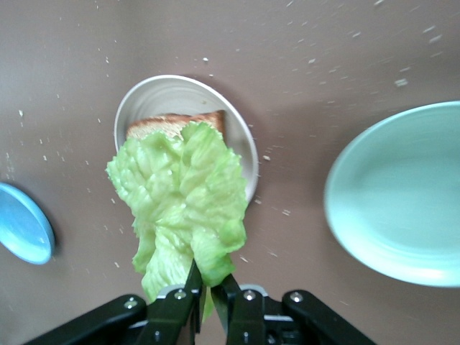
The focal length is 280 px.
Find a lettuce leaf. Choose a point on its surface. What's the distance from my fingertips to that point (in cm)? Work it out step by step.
Where the fingertips would meet: at (213, 275), depth ≈ 16.4 cm
Lettuce leaf: at (182, 186), depth ≈ 15.3 cm
Ahead = object depth - fingertip depth = 15.3 - 16.4 = -1.1 cm
Right of the fingertips ≈ -1.6 cm
Down from the fingertips ≈ -5.3 cm
Straight-line distance = √(ahead² + right² + down²) = √((-1.1)² + (-1.6)² + (-5.3)²) = 5.6 cm
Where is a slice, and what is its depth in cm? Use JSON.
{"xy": [171, 123], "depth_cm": 33.0}
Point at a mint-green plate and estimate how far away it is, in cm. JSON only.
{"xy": [392, 193], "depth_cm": 29.2}
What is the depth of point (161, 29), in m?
0.309
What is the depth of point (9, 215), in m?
0.601
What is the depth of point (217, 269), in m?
0.140
